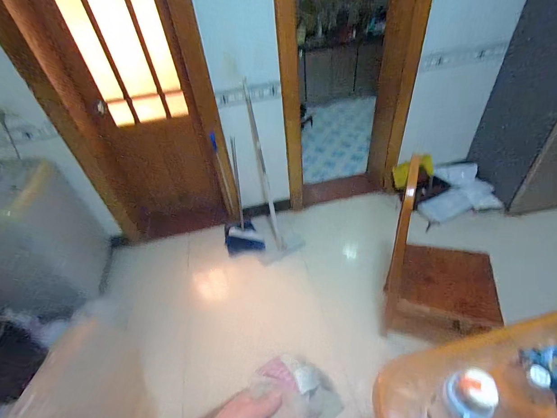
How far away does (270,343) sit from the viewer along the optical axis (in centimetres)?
192.2

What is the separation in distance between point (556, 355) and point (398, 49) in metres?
1.87

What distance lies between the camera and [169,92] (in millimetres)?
1941

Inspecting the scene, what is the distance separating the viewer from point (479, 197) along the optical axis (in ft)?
7.03

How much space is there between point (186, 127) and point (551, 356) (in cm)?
208.2

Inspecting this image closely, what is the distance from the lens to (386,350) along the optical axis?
1404 millimetres

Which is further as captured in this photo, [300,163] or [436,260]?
[300,163]

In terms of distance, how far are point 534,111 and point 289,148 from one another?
5.381 feet

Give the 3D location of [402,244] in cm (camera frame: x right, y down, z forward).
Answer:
(46.8, 13.4, 106.3)

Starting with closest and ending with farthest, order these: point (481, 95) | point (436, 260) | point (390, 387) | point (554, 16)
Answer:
point (390, 387)
point (436, 260)
point (554, 16)
point (481, 95)

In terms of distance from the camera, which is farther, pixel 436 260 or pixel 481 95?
pixel 481 95

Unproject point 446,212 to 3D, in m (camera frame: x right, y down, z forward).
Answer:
(1.356, 0.027, 2.273)

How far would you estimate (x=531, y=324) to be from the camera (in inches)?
31.35

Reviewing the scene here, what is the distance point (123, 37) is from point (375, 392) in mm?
2120

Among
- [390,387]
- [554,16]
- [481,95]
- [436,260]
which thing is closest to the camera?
[390,387]

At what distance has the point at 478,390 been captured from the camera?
1.516ft

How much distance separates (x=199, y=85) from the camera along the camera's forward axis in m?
1.74

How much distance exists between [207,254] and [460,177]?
2072mm

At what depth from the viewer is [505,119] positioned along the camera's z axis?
204.8 centimetres

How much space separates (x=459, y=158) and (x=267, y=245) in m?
1.82

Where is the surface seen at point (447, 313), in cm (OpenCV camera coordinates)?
(74.3, 45.9, 123.8)

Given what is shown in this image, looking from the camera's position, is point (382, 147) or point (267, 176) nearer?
point (267, 176)

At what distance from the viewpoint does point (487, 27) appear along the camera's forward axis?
1.85 m
